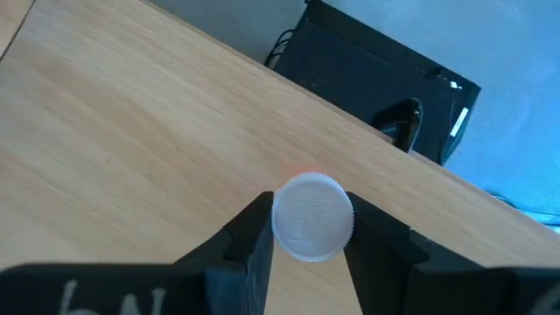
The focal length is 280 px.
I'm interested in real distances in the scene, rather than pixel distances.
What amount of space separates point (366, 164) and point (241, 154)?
6.8 cm

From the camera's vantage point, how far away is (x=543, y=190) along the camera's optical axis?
3.533ft

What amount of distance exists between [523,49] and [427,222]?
135.2cm

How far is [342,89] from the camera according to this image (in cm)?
60.6

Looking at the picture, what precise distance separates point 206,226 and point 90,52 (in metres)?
0.114

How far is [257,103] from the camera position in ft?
0.504

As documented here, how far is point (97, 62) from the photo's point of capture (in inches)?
6.03

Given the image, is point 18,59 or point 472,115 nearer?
point 18,59

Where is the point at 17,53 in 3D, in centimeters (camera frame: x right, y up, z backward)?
(-14.3, 5.7, -15.3)

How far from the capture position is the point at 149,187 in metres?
0.155

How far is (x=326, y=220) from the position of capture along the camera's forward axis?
0.291 feet

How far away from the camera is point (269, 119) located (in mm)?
154

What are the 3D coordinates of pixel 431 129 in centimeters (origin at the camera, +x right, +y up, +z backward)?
(32.9, 6.2, -61.1)

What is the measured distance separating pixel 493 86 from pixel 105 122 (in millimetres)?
1334

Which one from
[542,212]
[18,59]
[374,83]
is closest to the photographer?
[18,59]

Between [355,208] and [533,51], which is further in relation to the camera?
[533,51]

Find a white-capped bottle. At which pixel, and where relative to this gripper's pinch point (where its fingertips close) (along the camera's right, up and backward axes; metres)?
[312, 217], offset (0.000, 0.000, 0.020)

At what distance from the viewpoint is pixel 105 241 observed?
15.5cm
